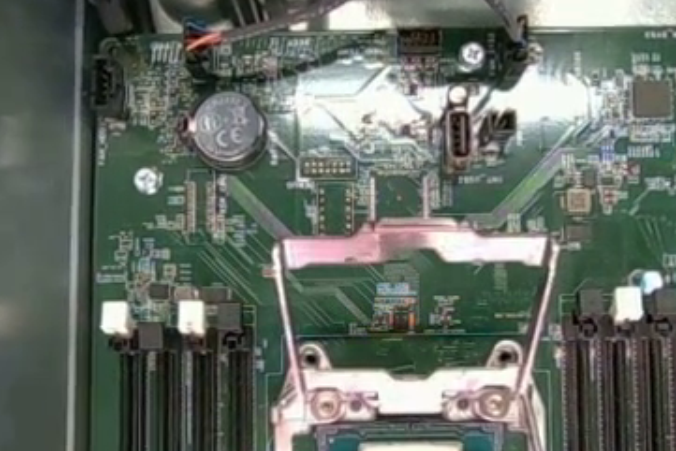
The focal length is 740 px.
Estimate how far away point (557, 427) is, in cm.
20.6
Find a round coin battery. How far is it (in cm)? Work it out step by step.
Position in the image: (220, 126)
Endpoints: (200, 102), (257, 159)
Apparent size = √((257 - 200)² + (159 - 102)²) = 81 px
Physical size ≈ 2.3 cm
Distance = focal length · physical size / apparent size = 740 · 2.3 / 81 = 21.0 cm
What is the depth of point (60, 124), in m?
0.20
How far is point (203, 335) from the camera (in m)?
0.20
